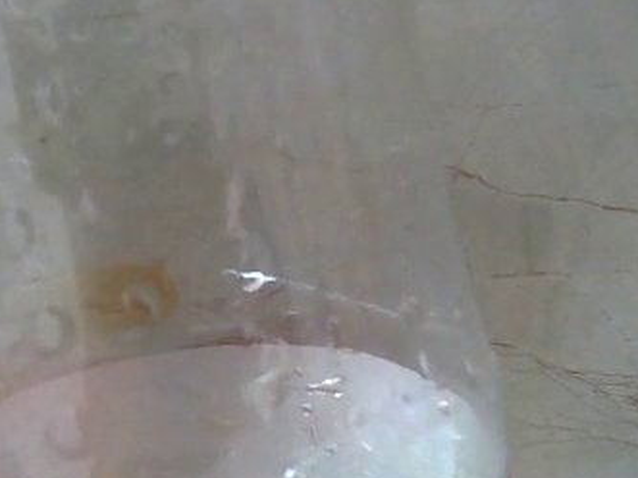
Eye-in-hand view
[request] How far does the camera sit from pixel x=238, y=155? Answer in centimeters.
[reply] 10.0
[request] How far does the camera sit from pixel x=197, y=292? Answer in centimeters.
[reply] 10.2
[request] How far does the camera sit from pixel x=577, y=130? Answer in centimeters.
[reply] 11.2
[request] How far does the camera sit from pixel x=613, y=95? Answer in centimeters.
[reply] 11.2
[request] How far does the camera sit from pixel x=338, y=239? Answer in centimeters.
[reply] 10.6
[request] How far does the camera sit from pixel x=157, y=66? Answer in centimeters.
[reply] 9.6
